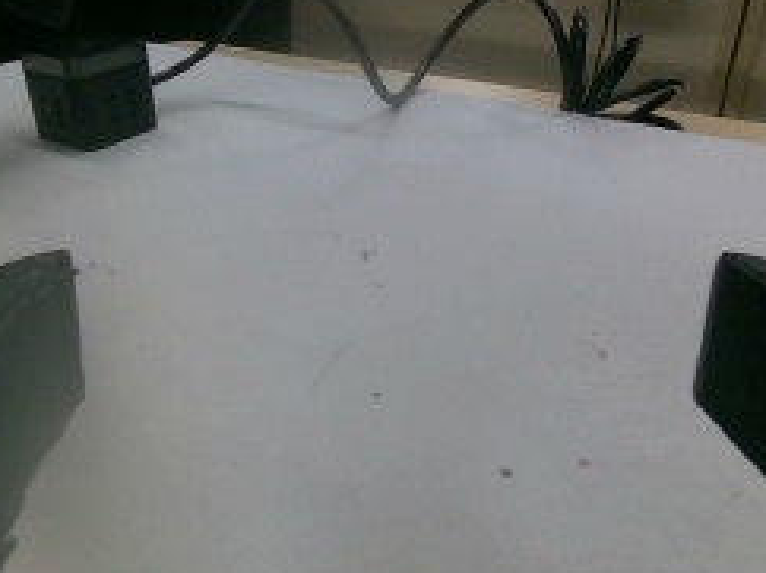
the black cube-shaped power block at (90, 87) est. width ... 7.3 centimetres
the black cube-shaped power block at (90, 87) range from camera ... 39.9 centimetres
